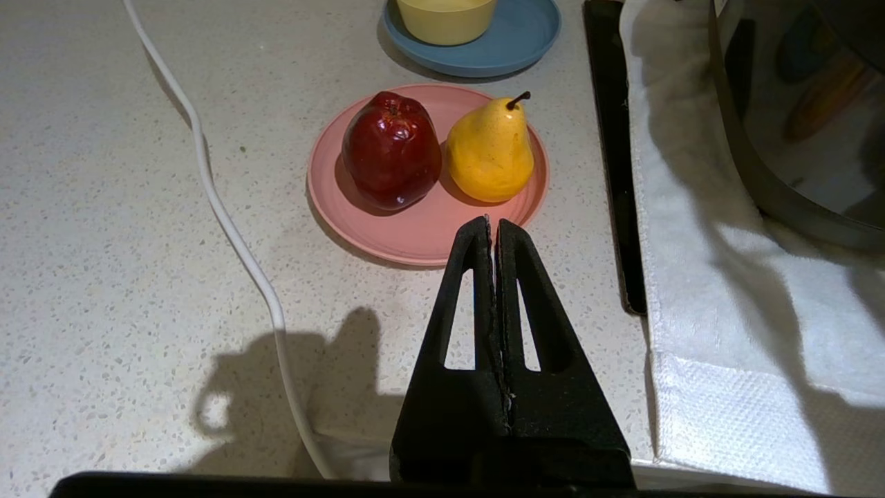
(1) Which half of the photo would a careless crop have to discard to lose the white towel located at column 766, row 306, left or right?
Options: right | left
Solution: right
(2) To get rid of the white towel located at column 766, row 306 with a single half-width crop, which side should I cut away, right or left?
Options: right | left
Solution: right
